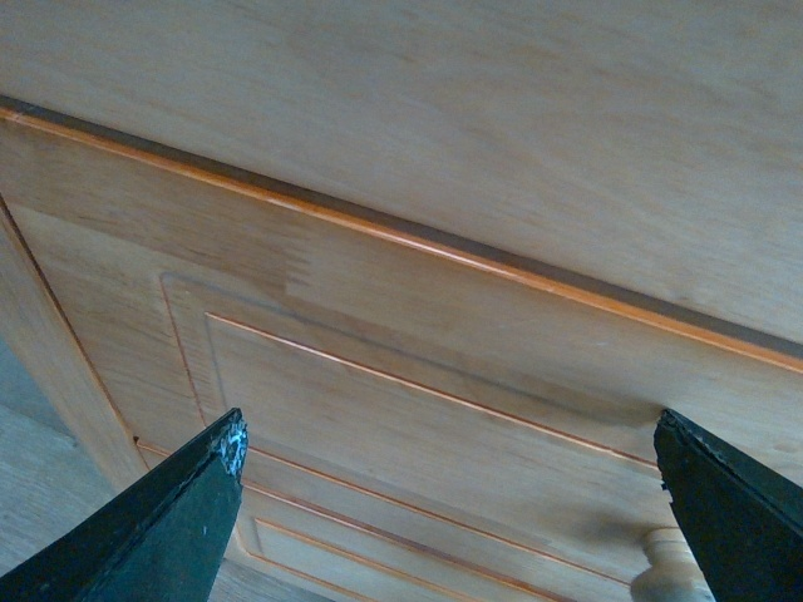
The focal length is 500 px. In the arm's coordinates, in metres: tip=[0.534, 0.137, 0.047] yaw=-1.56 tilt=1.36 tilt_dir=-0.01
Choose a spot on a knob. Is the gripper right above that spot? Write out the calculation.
Knob: at (665, 578)
Spot straight below the gripper: (441, 419)
Error right in the picture ~ 0.060 m
Error up in the picture ~ -0.016 m
Picture right, in the arm's axes = (cos(yaw), sin(yaw)) = (cos(-1.56), sin(-1.56)) = (0.011, -1.000)
Picture up, in the arm's axes = (-sin(yaw), cos(yaw)) = (1.000, 0.011)
Move = error right * picture right + error up * picture up = 0.060 * (0.011, -1.000) + (-0.016) * (1.000, 0.011) = (-0.015, -0.060) m
New position = tip + move = (0.534, 0.137) + (-0.015, -0.060) = (0.519, 0.077) m
Distance to move = sqrt((-0.015)**2 + (-0.060)**2) = 0.062 m
Lined up (within 0.02 m)? 0.062 >= 0.02, so no
